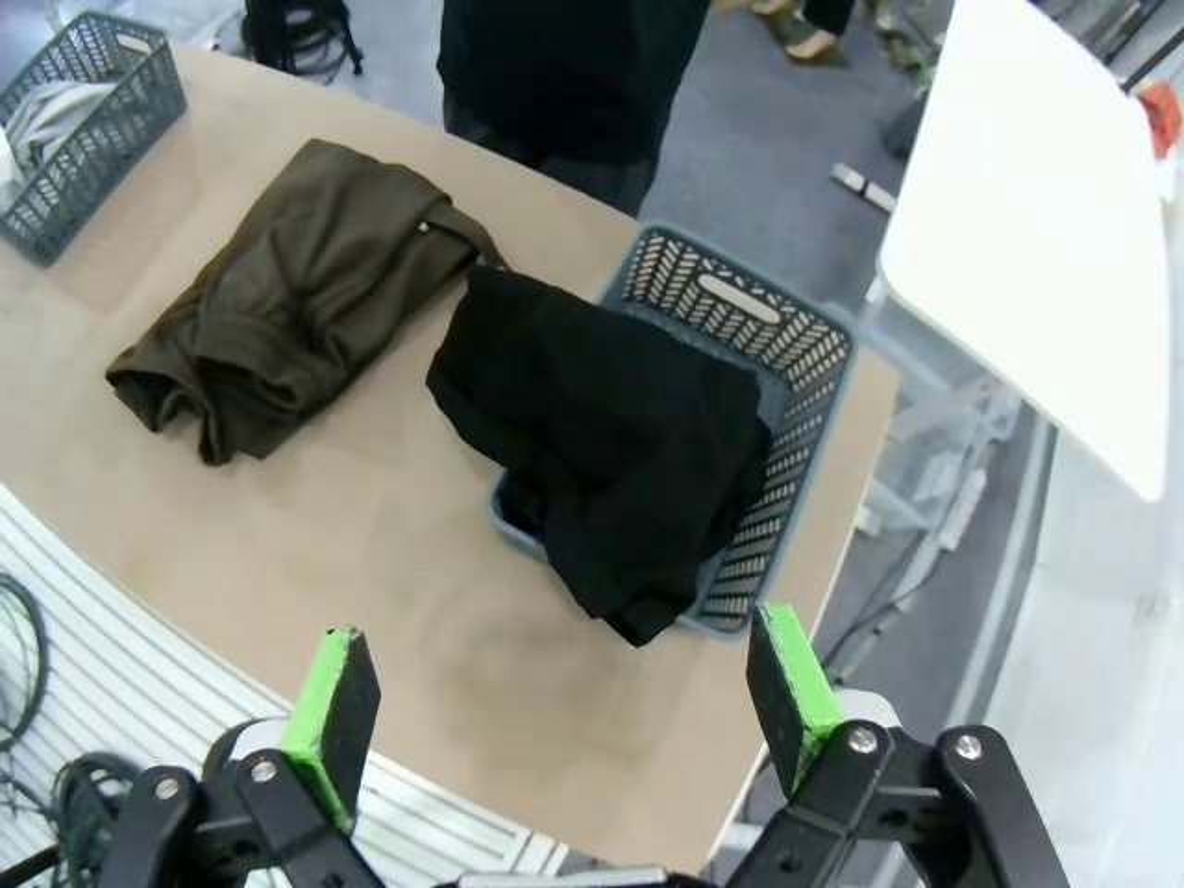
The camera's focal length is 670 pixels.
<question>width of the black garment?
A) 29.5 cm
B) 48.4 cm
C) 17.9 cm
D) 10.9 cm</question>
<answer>C</answer>
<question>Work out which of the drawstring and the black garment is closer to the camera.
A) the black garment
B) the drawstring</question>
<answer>A</answer>
